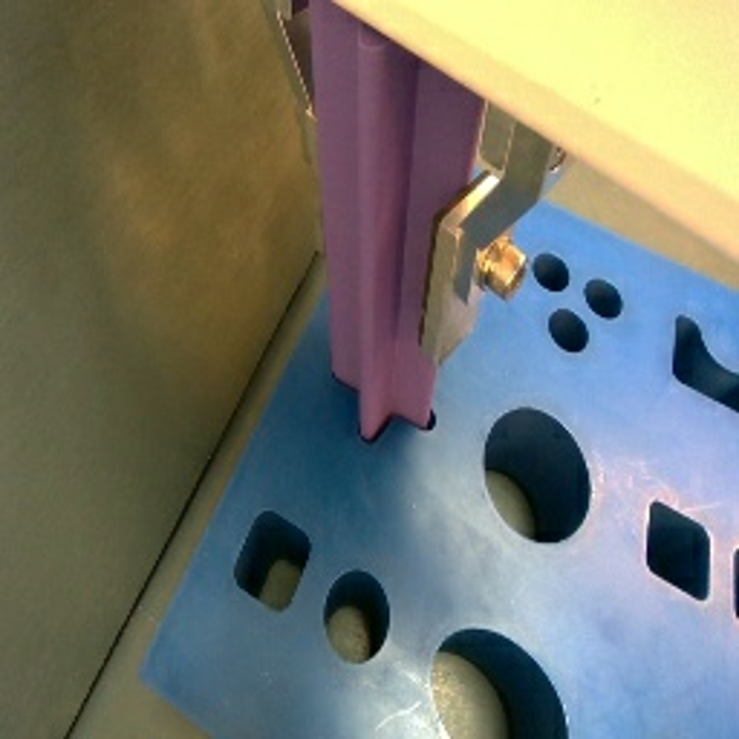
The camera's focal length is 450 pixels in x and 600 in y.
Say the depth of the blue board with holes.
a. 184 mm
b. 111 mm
a. 184 mm
